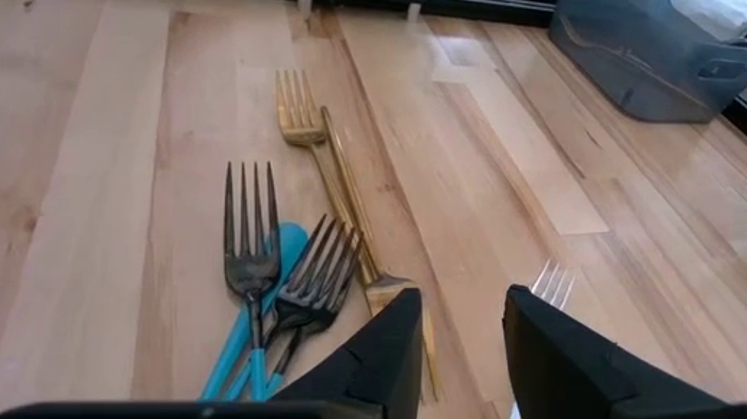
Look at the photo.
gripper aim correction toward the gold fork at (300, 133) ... 8.9 cm to the left, 0.6 cm up
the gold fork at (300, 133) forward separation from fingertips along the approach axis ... 20.1 cm
